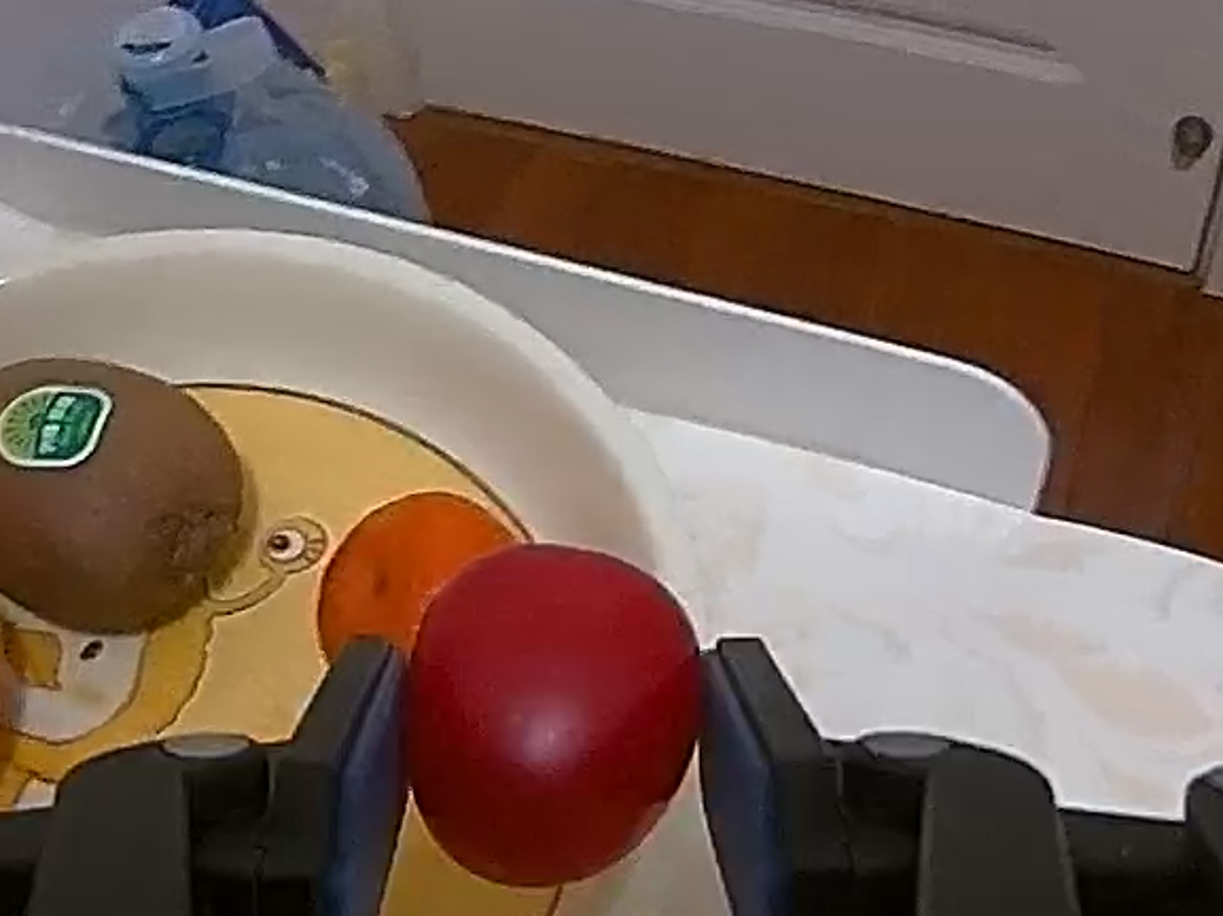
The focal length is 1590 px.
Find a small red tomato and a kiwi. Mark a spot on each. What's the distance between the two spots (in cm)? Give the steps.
Small red tomato: at (550, 696), depth ≈ 12.8 cm
Kiwi: at (79, 484), depth ≈ 25.8 cm
Offset in the image plane ≈ 7.8 cm
Depth offset = 25.8 − 12.8 = 13.0 cm
Total distance = √(offset in the image plane² + depth offset²) = √(7.8² + 13.0²) = 15.2 cm
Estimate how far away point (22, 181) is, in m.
0.34
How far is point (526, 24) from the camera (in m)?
1.43
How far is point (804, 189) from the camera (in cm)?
144.0
